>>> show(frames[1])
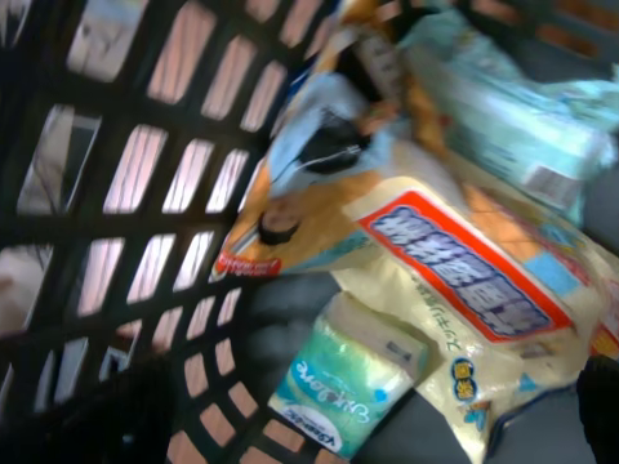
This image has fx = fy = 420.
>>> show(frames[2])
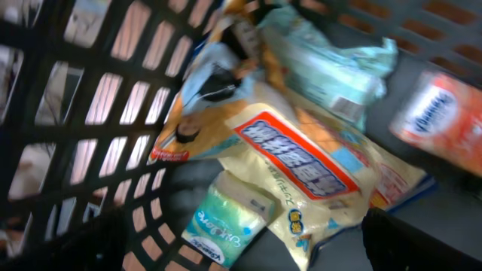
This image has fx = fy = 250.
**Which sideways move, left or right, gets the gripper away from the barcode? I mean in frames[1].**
left

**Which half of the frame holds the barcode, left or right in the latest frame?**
right

